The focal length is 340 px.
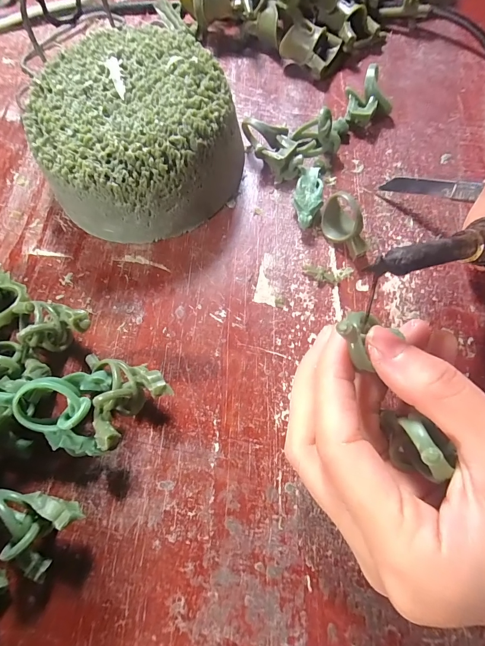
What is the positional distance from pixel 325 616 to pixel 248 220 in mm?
185

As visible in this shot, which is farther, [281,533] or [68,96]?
[68,96]

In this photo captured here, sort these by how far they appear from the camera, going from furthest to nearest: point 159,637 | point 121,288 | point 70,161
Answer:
point 121,288
point 70,161
point 159,637

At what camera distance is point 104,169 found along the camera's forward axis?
0.15 meters

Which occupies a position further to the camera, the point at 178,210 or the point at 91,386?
the point at 178,210

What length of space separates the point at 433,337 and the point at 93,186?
0.521 feet

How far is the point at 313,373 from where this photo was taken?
0.13 m

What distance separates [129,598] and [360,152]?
0.25 meters

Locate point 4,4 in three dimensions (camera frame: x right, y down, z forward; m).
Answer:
(-0.177, -0.237, 0.251)

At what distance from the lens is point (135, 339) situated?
17.1cm

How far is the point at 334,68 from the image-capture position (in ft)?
0.72

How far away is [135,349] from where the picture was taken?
0.17m

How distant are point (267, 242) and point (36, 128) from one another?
0.413ft

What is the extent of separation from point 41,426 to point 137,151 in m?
0.13

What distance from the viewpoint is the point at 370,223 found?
0.19m

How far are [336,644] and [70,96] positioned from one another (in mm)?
264

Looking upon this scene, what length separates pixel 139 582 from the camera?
139 millimetres

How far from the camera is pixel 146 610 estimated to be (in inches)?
5.35

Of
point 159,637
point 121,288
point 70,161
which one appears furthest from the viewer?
point 121,288

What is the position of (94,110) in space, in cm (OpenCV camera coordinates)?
(-7.0, -10.1, 15.9)

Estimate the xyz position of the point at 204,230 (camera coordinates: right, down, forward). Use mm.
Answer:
(-22, -52, 190)

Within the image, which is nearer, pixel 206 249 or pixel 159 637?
pixel 159 637

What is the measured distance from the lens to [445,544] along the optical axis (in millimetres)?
88
